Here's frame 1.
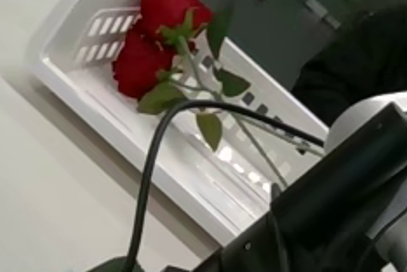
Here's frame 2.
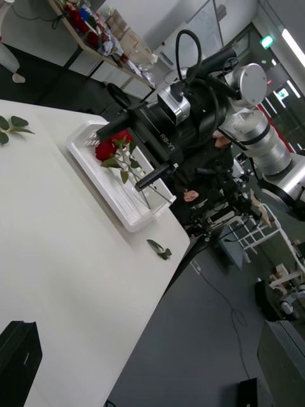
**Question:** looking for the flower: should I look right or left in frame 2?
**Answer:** left

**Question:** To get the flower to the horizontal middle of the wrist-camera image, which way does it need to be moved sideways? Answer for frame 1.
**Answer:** right

